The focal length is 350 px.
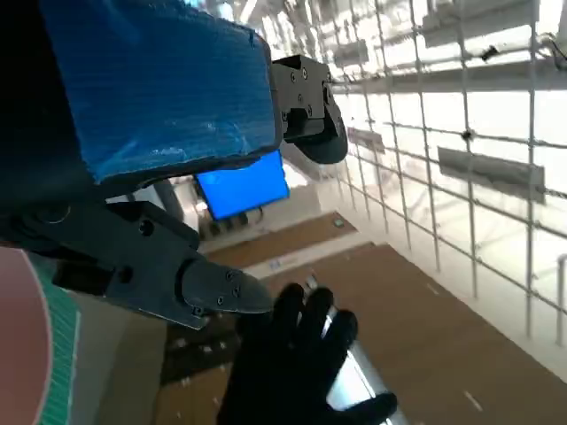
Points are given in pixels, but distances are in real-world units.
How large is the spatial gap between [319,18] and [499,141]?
106.13 inches

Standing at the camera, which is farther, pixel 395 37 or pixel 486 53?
pixel 395 37

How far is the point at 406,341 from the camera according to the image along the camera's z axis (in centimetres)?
234.1

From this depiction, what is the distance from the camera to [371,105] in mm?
4069

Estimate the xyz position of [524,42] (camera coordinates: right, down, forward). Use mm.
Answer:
(1520, -1087, 2164)

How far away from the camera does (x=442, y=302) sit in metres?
2.64

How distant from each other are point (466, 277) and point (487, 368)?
1.25 meters

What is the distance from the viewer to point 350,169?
4771 millimetres

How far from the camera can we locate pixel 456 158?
3.06 meters

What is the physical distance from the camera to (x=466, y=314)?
2.48 metres

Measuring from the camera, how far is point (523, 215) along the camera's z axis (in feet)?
8.41

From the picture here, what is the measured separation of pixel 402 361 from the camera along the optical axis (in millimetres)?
2197

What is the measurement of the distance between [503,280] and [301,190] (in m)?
2.38

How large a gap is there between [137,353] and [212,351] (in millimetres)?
521

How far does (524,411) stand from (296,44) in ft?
13.49

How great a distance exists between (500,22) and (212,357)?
3.02 m

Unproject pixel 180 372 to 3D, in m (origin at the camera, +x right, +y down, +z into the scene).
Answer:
(-0.708, 1.095, 2.398)

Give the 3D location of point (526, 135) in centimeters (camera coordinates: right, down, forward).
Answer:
(167.2, -54.6, 235.4)

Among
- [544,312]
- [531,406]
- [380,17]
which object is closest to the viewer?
[531,406]

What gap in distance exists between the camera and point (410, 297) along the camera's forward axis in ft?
9.01

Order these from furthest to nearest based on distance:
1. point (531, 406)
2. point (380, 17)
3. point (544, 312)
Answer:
1. point (380, 17)
2. point (544, 312)
3. point (531, 406)

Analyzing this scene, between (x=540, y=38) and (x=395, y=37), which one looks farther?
(x=395, y=37)

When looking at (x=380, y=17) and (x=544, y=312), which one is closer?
(x=544, y=312)
